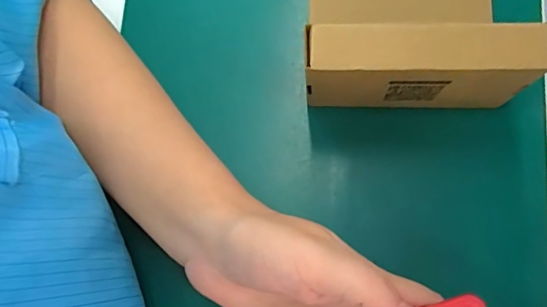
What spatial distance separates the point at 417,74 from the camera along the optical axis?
250mm

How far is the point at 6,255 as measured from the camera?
0.658 feet

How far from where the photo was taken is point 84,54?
289 millimetres

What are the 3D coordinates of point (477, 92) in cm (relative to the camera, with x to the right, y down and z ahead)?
(12.6, -3.7, 28.2)

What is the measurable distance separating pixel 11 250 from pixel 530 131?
0.996 ft

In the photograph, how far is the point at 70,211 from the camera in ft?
0.762

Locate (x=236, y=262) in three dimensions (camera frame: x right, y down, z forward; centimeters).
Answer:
(-1.7, 5.1, 21.4)

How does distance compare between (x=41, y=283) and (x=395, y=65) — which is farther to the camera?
(x=395, y=65)

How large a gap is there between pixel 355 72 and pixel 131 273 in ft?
0.533

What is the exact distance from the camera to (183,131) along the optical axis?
0.269 m

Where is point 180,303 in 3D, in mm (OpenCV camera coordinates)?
(-57, 93, 285)

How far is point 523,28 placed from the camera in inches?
9.36

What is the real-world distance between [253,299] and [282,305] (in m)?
0.016

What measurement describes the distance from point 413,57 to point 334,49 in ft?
0.136

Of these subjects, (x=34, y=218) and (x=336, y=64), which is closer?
(x=34, y=218)

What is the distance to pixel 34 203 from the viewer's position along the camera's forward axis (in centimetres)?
21.7

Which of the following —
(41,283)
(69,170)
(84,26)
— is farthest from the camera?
(84,26)

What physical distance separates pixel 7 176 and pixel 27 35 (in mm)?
85

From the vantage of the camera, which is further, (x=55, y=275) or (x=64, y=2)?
(x=64, y=2)

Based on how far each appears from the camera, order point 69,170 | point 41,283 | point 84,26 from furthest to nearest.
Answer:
point 84,26
point 69,170
point 41,283

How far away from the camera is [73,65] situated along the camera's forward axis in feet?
0.928

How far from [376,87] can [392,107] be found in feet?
0.156

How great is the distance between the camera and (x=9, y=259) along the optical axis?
0.659 feet
